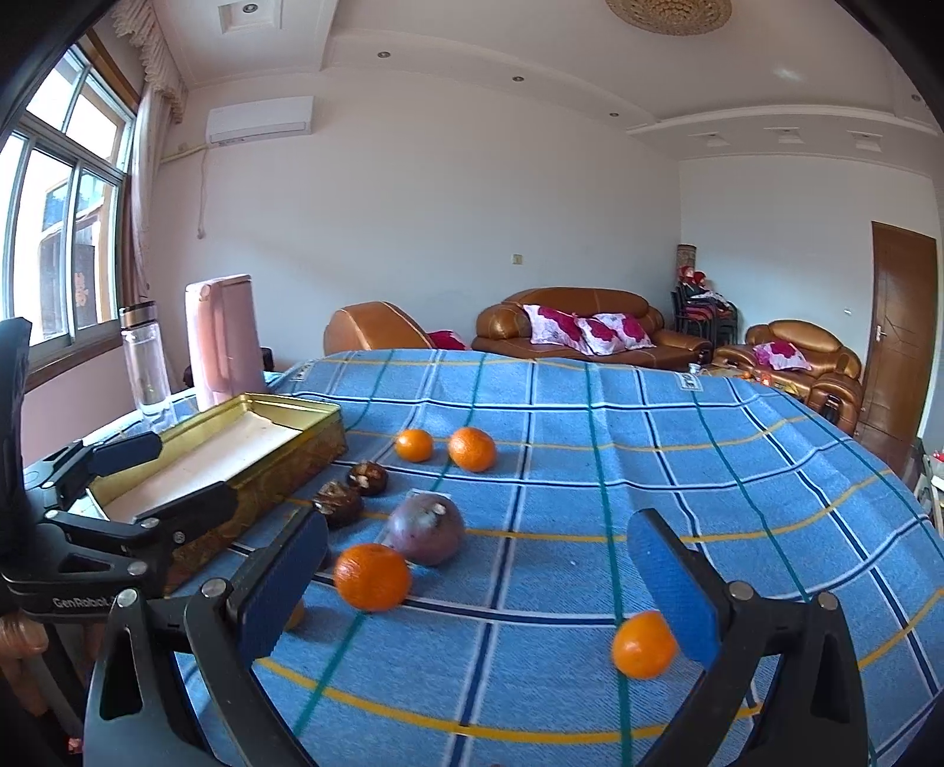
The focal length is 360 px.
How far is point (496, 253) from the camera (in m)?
2.817
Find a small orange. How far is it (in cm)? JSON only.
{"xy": [643, 643], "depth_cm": 13.4}
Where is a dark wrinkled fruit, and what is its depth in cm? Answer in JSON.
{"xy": [369, 478], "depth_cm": 31.3}
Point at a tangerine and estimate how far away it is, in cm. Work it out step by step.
Location: (470, 446)
Edge pixels: (450, 438), (494, 460)
Apparent size = sqrt((494 - 450)^2 + (460 - 438)^2) = 49 px
Actual size ≈ 4.8 cm
Distance from the camera = focal length * actual size / apparent size = 360 * 4.8 / 49 = 35.3 cm
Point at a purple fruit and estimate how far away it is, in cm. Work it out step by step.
Location: (424, 528)
Edge pixels: (397, 507), (457, 550)
Apparent size = sqrt((457 - 397)^2 + (550 - 507)^2) = 74 px
Actual size ≈ 4.8 cm
Distance from the camera = focal length * actual size / apparent size = 360 * 4.8 / 74 = 23.4 cm
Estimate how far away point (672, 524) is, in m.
0.256
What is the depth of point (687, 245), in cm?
367.8
